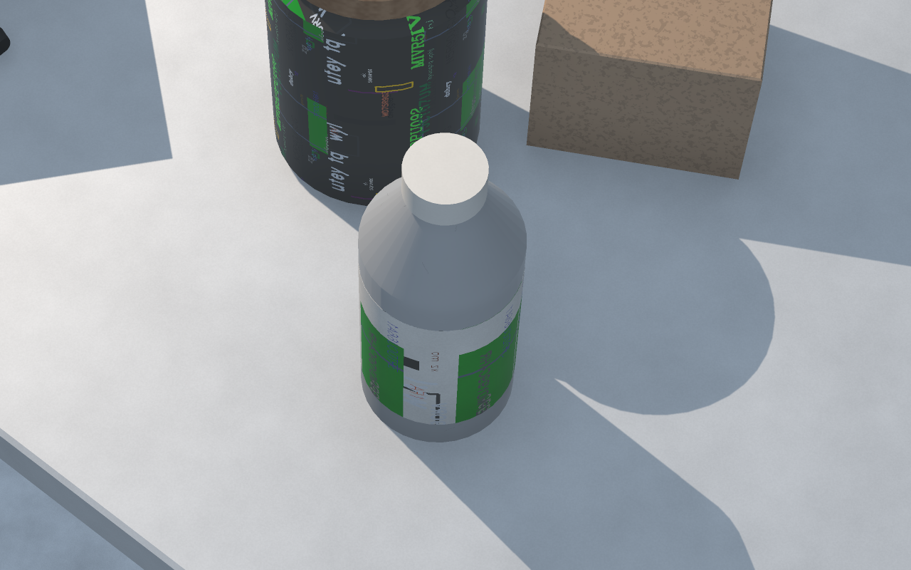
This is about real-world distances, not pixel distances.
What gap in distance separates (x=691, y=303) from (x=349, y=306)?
0.459ft

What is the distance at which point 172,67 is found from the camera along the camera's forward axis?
0.95 m

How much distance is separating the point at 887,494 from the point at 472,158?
0.23m

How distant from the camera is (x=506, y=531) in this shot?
0.83 m

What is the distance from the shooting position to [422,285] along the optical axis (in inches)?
30.06

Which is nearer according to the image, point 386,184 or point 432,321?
point 432,321

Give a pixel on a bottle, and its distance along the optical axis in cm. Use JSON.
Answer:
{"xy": [440, 293], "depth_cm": 76.4}

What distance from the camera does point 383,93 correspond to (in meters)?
0.84

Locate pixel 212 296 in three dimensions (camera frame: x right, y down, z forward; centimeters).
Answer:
(-9.9, 0.4, 88.5)

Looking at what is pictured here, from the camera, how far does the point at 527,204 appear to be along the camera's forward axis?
0.91 metres

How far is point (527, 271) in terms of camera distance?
35.26 inches

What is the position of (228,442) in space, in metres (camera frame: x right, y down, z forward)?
(-0.089, 0.062, 0.850)

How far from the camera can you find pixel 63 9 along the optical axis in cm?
96.1

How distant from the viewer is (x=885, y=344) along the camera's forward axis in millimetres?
882

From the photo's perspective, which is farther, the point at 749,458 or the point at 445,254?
the point at 749,458

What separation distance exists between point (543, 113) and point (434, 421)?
0.489 ft

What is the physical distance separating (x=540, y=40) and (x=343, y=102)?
86 mm

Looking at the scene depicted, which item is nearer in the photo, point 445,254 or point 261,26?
point 445,254
